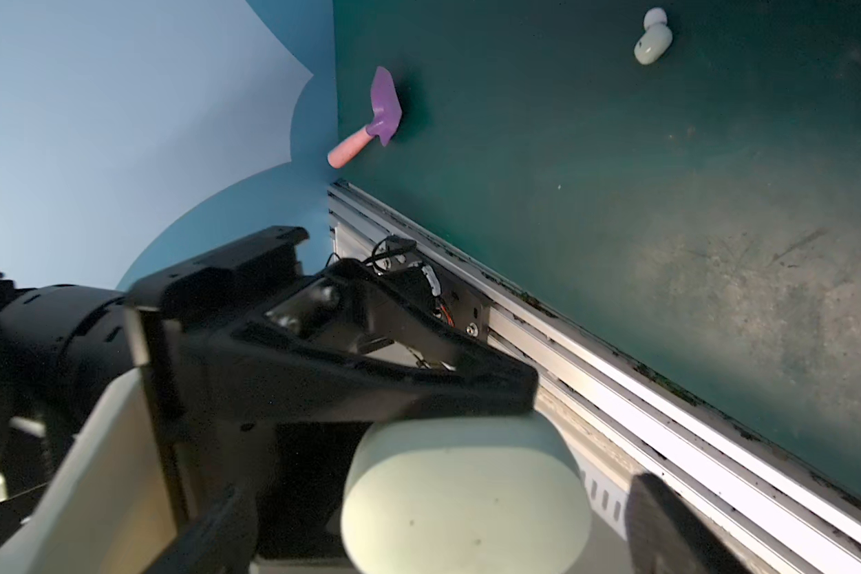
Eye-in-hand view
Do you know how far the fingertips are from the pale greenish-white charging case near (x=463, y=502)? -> Close to 0.011 m.
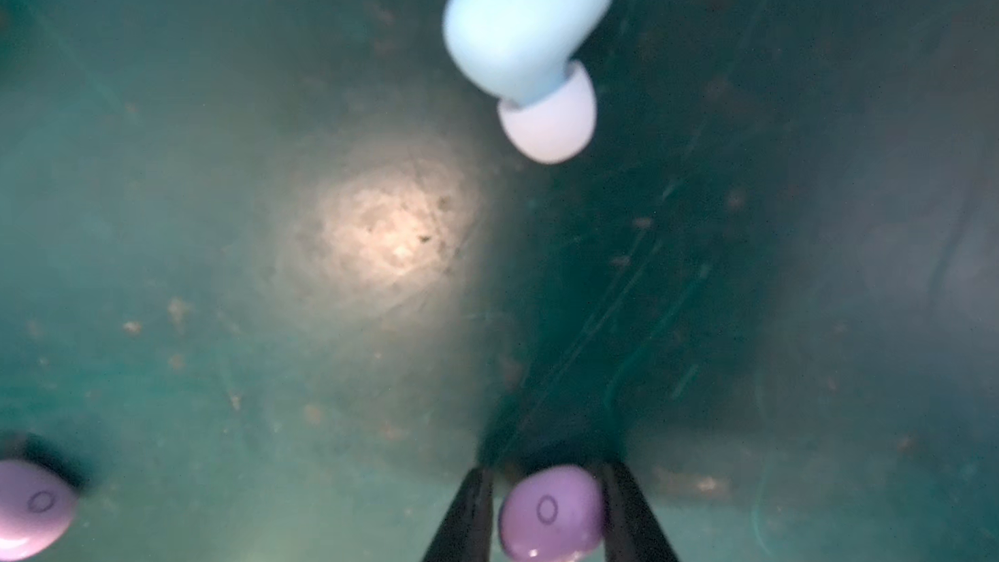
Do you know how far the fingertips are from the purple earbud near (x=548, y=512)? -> Close to 0.011 m.
